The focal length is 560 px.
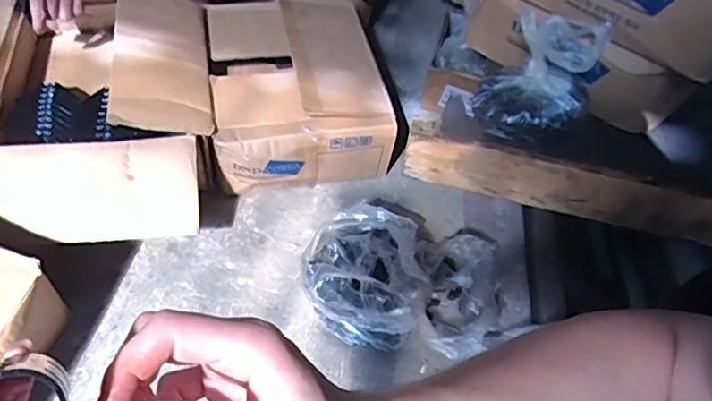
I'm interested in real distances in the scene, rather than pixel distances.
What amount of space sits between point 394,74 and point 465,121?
39.1 centimetres

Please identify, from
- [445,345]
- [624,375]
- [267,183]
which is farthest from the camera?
[267,183]

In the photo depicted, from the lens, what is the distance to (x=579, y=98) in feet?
2.540

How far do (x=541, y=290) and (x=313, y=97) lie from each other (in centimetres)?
43.7

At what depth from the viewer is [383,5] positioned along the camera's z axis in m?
1.314

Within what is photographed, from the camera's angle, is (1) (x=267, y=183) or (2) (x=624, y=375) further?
(1) (x=267, y=183)

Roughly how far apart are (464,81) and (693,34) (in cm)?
39.3

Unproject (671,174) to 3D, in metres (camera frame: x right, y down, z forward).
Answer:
(0.434, -0.035, 0.767)

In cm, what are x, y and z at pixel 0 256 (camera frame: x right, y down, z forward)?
(-39.8, 6.3, 62.4)

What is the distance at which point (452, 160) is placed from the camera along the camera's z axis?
807mm

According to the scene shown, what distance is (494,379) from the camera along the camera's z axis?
12.08 inches

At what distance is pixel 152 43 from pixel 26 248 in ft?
1.172

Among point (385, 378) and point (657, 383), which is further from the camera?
point (385, 378)

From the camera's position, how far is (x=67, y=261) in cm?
76.4

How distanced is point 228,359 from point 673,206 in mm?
737

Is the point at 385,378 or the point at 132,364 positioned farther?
the point at 385,378

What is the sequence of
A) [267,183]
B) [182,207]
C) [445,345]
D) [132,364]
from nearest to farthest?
[132,364] → [445,345] → [182,207] → [267,183]

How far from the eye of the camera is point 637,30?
2.327 feet

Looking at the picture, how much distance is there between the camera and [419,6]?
1310 mm

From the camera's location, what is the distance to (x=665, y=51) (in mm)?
704

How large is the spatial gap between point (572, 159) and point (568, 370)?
0.496 m

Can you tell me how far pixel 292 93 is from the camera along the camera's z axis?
0.849 metres

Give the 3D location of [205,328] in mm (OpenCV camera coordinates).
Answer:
(-63, 53, 233)
